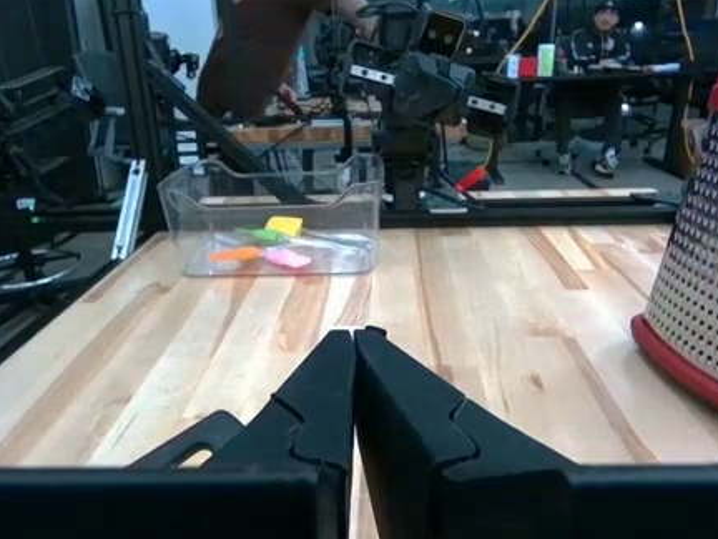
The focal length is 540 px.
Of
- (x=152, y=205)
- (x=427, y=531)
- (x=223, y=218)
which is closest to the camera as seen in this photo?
(x=427, y=531)

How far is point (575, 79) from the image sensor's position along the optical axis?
3910 mm

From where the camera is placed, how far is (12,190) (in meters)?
0.795

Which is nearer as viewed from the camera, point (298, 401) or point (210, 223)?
point (298, 401)

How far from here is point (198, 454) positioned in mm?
347

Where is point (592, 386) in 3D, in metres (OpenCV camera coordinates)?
(0.172, 0.087, 0.415)

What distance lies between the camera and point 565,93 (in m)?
4.371

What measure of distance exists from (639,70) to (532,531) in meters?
4.587

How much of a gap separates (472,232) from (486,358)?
1.037 feet

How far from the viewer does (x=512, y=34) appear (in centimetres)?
415.0

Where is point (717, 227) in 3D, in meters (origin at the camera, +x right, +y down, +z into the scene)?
(0.234, -0.028, 0.373)

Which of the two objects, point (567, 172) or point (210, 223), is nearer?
point (210, 223)

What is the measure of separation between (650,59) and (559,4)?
76.6 centimetres

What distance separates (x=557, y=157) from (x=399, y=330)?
461.6 cm

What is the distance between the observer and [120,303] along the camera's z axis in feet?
1.834

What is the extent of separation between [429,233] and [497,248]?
97 mm

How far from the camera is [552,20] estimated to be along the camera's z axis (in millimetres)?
4030

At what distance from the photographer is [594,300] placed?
21.46 inches

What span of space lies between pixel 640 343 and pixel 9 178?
853 mm

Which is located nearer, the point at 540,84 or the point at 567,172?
the point at 540,84

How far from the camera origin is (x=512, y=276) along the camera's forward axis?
1.969 ft

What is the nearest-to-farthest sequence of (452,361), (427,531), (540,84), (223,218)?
(427,531), (452,361), (223,218), (540,84)

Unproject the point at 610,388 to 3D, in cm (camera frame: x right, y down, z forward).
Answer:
(18.4, 8.7, 41.2)
